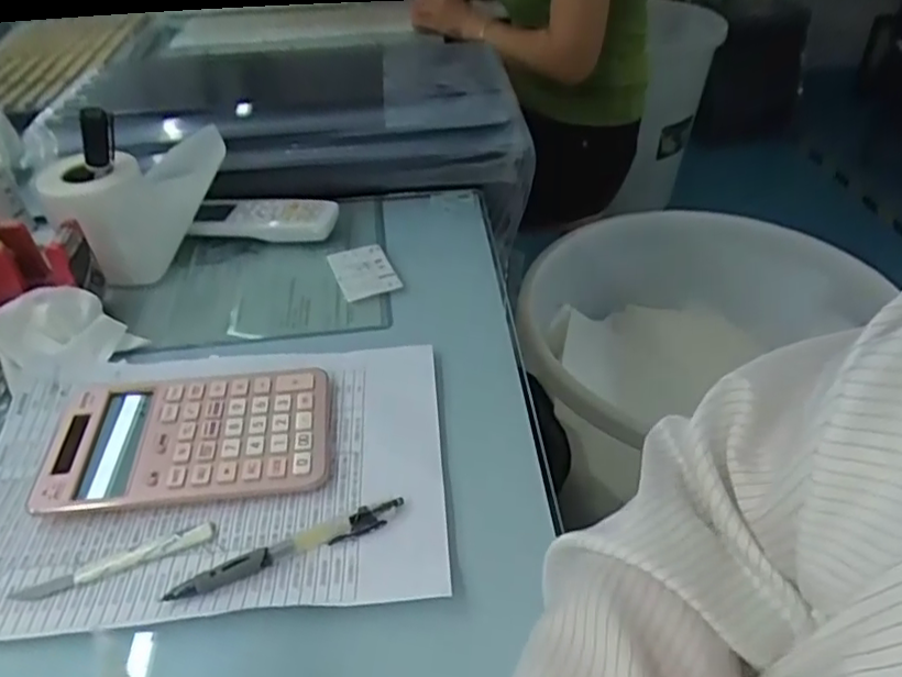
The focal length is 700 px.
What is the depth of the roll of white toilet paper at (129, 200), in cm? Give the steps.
Edges: (35, 180), (213, 180)
True span across the line of sight ≈ 16.5 cm
Apparent span = 213 − 35 = 178 px
Depth = focal length × true span / apparent span = 700 × 16.5 / 178 = 64.9 cm
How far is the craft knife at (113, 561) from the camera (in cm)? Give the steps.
Edges: (11, 598), (217, 528)
True span across the line of sight ≈ 12.4 cm
Apparent span = √((217 − 11)² + (598 − 528)²) = 218 px
Depth = focal length × true span / apparent span = 700 × 12.4 / 218 = 39.8 cm
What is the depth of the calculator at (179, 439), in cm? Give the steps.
Edges: (47, 453), (331, 428)
True span across the line of sight ≈ 19.0 cm
Apparent span = √((331 − 47)² + (453 − 428)²) = 285 px
Depth = focal length × true span / apparent span = 700 × 19.0 / 285 = 46.7 cm
